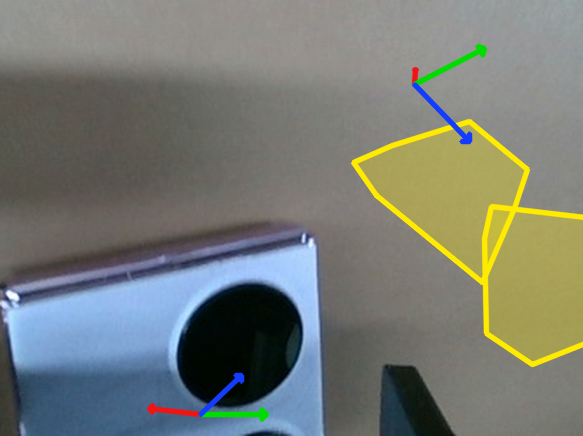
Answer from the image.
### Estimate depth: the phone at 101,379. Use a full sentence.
The camera sees the phone at 101,379 at a depth of 14.9 centimetres.

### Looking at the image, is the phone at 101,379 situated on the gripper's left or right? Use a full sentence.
Horizontally, the phone at 101,379 is offset from the gripper to the left.

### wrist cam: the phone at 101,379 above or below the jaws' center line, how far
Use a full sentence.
In the tool frame, the up-or-down offset from the tool line to the phone at 101,379 is 0.7 centimetres up.

